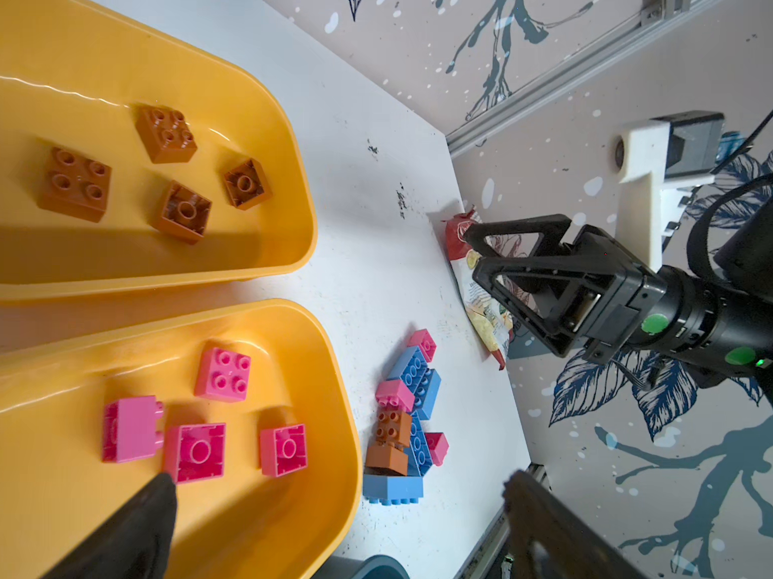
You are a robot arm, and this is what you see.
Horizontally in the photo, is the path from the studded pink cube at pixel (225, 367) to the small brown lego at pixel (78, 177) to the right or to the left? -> Left
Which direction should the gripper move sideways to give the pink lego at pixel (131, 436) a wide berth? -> Right
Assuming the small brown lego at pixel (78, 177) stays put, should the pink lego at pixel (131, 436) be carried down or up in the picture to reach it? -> Up
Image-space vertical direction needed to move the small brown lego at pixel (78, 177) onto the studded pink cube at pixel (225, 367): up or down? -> Down
